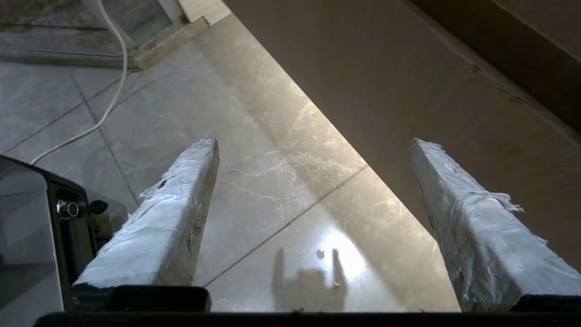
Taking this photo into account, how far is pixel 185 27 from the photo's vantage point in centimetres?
76.9

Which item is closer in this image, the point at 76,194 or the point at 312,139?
the point at 76,194

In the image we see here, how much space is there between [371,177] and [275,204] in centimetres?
20.8

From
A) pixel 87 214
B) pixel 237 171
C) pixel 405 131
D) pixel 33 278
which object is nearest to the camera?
pixel 405 131

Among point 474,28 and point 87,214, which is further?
point 87,214

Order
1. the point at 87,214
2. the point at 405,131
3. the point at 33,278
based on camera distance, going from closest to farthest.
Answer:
the point at 405,131
the point at 33,278
the point at 87,214

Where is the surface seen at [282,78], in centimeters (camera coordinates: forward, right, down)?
(72.0, -2.3, -21.0)

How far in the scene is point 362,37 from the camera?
0.239 meters

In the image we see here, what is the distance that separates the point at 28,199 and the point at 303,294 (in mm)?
466

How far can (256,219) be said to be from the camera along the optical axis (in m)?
0.613

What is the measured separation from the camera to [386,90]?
0.259 meters

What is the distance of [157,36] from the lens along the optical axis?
2.518 feet

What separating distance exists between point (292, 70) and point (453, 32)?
11.85 inches

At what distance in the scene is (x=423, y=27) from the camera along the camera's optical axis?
17.9cm

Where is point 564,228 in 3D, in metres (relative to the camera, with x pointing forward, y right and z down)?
(0.190, 0.179, 0.042)

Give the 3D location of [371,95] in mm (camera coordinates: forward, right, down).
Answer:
(284, 78, -67)

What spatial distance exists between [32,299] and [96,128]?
0.486 meters

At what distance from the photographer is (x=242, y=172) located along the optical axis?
65.3cm

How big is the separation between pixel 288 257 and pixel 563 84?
1.688 ft

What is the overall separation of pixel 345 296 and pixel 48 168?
2.512 ft

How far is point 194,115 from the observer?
719 mm

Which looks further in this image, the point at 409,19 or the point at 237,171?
the point at 237,171

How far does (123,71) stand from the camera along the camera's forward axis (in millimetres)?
777
